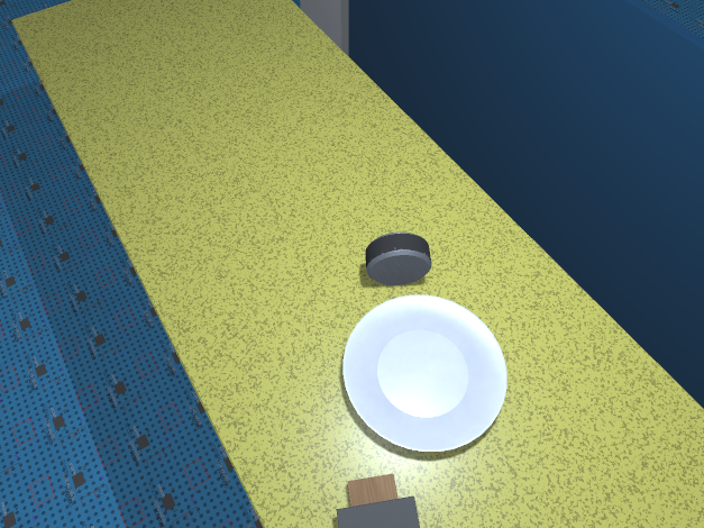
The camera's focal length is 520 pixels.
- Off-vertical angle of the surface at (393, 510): 78 deg
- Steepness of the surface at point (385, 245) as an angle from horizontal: 27 deg
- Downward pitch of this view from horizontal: 59 deg
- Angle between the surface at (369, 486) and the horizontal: 0 deg
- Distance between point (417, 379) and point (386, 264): 5.8 in
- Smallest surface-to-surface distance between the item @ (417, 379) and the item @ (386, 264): 1.0 in
